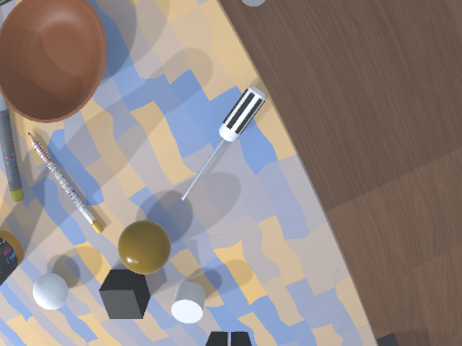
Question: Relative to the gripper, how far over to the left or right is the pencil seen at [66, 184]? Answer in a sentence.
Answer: The side-to-side move that centers the gripper on the pencil seen at [66, 184] is 17.0 cm to the left.

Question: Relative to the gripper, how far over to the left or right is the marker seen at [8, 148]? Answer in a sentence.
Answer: The side-to-side move that centers the gripper on the marker seen at [8, 148] is 23.0 cm to the left.

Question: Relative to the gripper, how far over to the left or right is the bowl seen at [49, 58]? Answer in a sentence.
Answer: The side-to-side move that centers the gripper on the bowl is 17.2 cm to the left.

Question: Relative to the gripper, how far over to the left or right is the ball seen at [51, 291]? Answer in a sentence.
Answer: The side-to-side move that centers the gripper on the ball seen at [51, 291] is 20.5 cm to the left.

